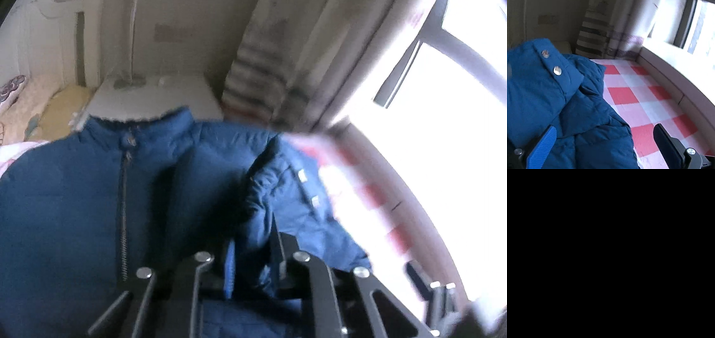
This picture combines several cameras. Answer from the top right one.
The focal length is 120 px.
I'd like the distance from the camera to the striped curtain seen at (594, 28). 682 mm
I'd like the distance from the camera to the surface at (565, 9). 807 mm
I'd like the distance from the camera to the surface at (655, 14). 387 mm
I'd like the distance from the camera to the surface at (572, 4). 804 mm
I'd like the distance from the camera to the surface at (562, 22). 861 mm
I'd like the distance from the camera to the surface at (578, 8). 845 mm
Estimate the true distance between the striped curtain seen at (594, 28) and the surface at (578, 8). 369 mm
